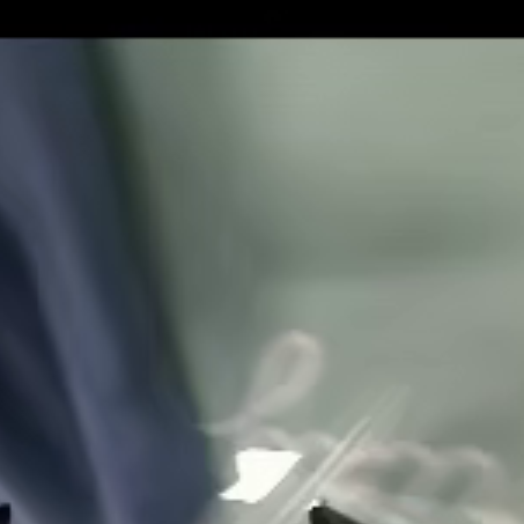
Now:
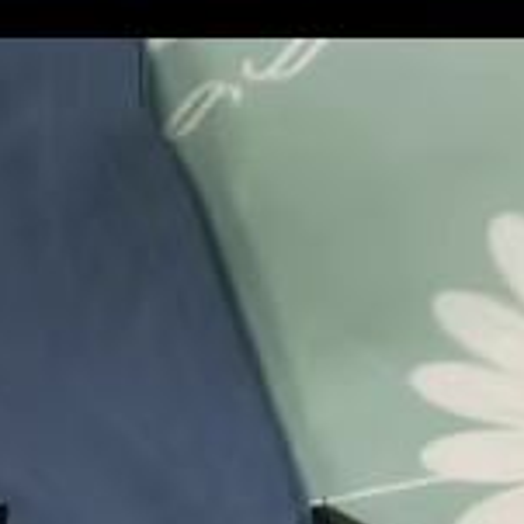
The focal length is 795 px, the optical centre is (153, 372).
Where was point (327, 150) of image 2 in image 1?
out of view
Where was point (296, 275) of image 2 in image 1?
out of view
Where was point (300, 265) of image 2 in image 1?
out of view
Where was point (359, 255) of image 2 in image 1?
out of view
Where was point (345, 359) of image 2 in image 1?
out of view
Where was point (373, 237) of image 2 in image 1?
out of view
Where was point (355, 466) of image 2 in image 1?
out of view
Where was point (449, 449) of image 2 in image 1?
out of view
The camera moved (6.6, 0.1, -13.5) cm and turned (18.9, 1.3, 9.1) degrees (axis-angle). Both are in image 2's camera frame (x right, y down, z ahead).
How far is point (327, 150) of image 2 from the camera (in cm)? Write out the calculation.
Match in image 1: out of view, so can't triangulate
Depth ≈ 20.8 cm
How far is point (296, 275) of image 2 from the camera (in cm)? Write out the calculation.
Match in image 1: out of view, so can't triangulate
Depth ≈ 22.2 cm
